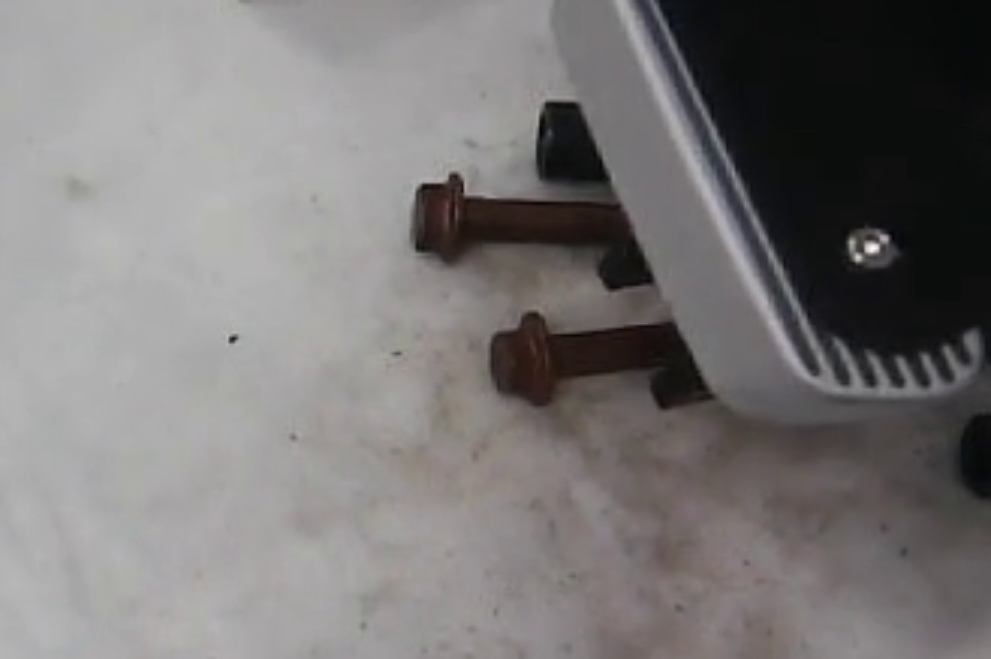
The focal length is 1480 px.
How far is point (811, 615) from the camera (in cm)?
30.5
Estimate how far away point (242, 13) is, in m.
0.37
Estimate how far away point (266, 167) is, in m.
0.35
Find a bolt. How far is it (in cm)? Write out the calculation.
Position in the image: (450, 221)
Endpoints: (414, 223), (585, 204)
Size in pixels = sqrt((585 - 414)**2 + (223 - 204)**2) = 172 px
Real size ~ 3.9 cm
Distance = focal length * real size / size in pixels = 1480 * 3.9 / 172 = 33.6 cm
